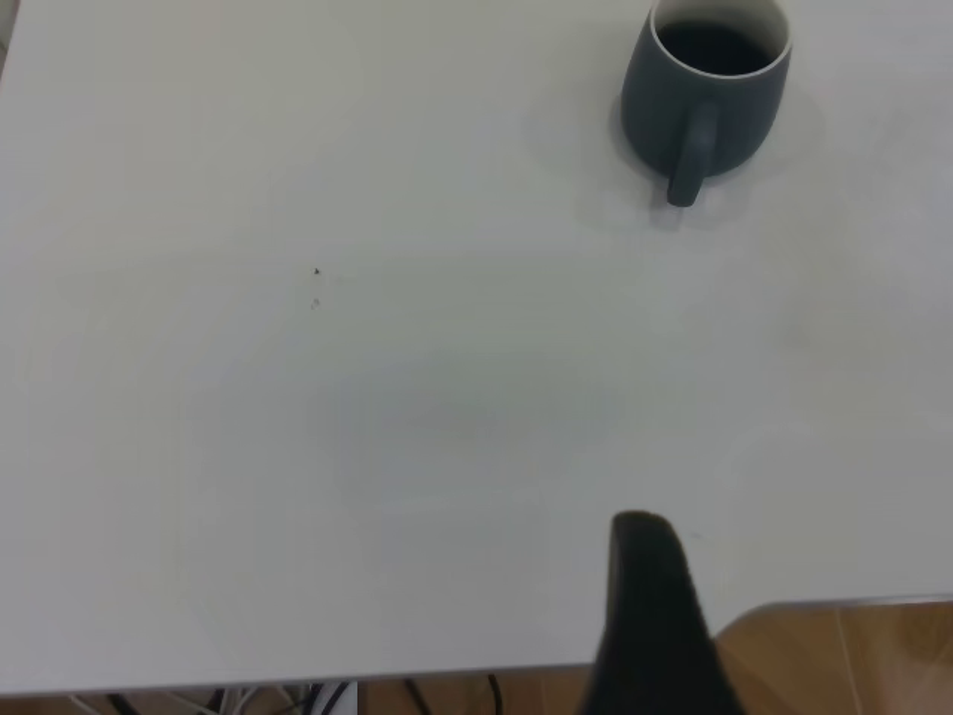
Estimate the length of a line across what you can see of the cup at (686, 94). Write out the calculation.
Physical size ≈ 9.1 cm
Edges: (626, 80), (775, 115)
Size in the image = √((775 − 626)² + (115 − 80)²) = 153 px
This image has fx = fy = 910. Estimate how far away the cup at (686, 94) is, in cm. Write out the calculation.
Distance from the camera = focal length × physical size ÷ size in the image = 910 × 9.1 ÷ 153 = 54.1 cm
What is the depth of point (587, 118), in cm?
59.8
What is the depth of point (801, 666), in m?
1.393
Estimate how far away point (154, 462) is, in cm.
50.1
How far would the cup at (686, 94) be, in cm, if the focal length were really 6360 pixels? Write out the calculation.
Distance from the camera = focal length × physical size ÷ size in the image = 6360 × 9.1 ÷ 153 = 378.3 cm
